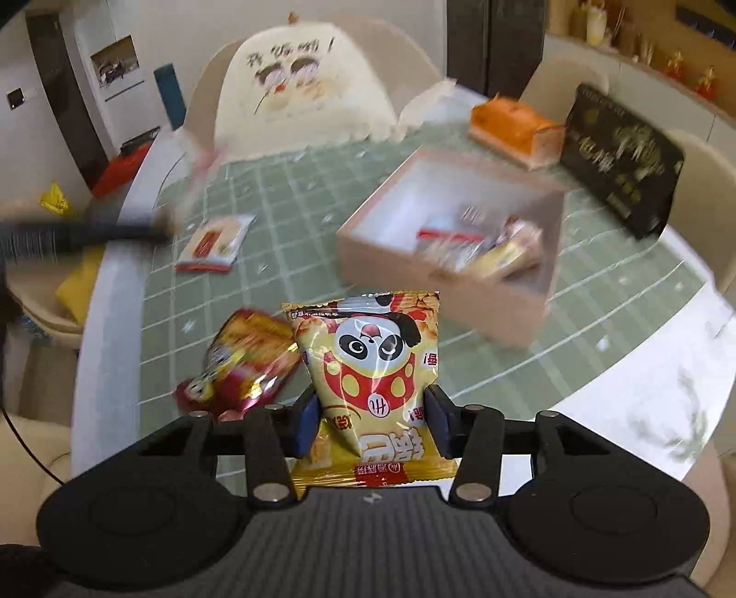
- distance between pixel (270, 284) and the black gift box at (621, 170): 503 mm
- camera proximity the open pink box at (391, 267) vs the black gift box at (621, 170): The open pink box
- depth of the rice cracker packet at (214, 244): 390 mm
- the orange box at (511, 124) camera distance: 463 mm
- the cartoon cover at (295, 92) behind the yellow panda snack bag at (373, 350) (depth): 405 mm
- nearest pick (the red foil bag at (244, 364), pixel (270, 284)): The red foil bag at (244, 364)
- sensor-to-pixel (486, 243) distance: 322 mm
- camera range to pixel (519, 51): 1183 mm
